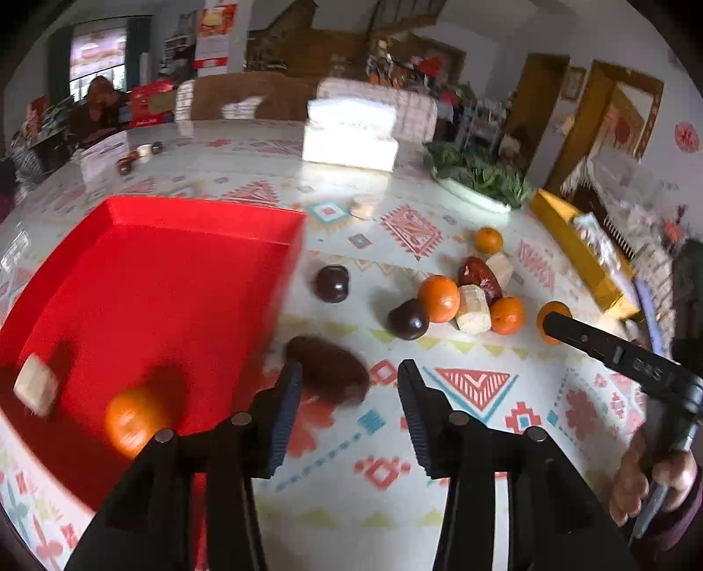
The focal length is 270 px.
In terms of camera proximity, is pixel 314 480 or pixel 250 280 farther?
pixel 250 280

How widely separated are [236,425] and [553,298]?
0.325m

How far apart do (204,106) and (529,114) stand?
137.93 inches

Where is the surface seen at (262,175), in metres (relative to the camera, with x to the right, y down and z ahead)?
(-0.112, -0.155, 0.308)

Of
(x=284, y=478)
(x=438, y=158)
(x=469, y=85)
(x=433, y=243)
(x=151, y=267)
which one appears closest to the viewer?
(x=284, y=478)

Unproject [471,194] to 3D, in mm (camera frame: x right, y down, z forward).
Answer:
(178, -149, 350)

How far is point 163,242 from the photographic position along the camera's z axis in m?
0.195

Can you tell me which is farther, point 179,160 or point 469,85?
point 469,85

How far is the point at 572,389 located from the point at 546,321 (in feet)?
0.266

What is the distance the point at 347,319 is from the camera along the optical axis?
18.2 centimetres

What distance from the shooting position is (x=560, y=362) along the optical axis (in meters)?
0.187

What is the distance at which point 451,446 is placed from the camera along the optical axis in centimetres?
7.0

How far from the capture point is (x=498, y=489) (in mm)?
113

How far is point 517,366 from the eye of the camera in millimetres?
177

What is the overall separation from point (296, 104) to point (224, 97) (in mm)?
240

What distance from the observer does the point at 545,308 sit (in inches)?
6.74

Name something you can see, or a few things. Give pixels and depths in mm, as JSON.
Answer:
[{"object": "desk", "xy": [480, 432], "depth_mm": 68}, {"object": "blurred dark brown fruit", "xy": [330, 374], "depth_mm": 137}, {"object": "red tray", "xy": [175, 272], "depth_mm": 176}]

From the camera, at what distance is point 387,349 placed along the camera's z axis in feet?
0.559
